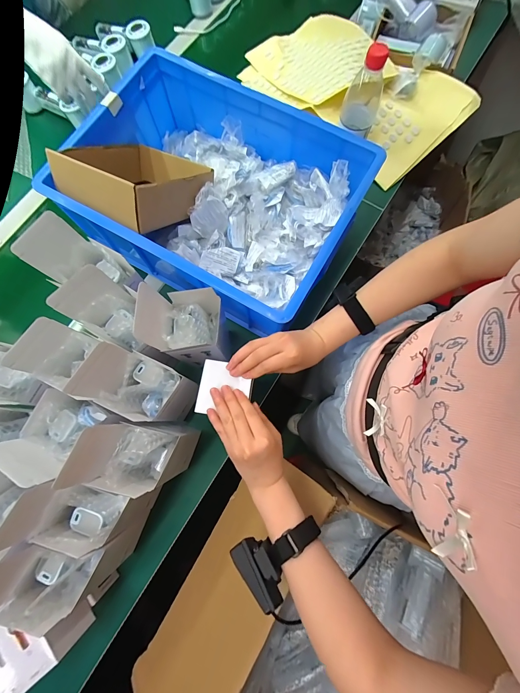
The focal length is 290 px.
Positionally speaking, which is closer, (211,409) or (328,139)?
(211,409)

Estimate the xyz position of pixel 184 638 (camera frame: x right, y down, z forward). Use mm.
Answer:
(-129, 496, 490)

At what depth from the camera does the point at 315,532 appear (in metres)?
0.346

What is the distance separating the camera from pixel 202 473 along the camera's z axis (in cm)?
51.9

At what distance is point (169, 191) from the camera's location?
0.460m

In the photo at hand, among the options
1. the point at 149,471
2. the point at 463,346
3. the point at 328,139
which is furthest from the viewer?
the point at 328,139

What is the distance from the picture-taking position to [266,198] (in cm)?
54.3

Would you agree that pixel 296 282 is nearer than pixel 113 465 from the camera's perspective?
No

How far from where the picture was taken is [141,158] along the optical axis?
58.5 centimetres

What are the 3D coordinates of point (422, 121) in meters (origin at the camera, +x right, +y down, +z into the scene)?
(0.338, -0.467, 0.598)

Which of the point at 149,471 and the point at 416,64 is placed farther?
the point at 416,64

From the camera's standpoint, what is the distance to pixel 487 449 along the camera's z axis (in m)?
0.177

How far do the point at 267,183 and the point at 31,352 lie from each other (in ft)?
1.516

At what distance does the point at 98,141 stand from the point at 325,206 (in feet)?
1.373

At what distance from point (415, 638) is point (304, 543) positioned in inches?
15.36

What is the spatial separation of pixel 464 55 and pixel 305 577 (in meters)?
1.233

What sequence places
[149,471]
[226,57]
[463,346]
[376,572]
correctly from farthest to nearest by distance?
[226,57], [376,572], [149,471], [463,346]

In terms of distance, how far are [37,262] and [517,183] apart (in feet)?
4.703

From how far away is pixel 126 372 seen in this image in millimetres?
371

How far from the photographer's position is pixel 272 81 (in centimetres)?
61.6

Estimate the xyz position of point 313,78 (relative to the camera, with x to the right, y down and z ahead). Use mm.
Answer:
(108, -540, 581)

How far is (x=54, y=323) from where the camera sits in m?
0.338

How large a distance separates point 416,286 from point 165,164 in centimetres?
52.3
